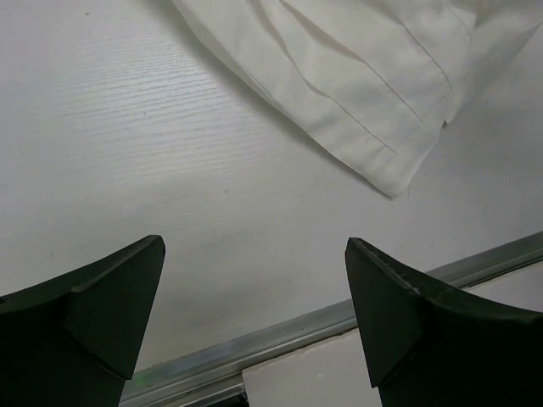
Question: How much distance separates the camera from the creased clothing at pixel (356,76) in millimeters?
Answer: 294 millimeters

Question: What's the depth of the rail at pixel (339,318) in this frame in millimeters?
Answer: 332 millimeters

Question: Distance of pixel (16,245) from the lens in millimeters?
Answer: 251 millimeters

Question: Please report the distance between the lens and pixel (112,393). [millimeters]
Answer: 103 millimeters

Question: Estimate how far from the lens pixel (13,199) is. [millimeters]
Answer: 248 millimeters

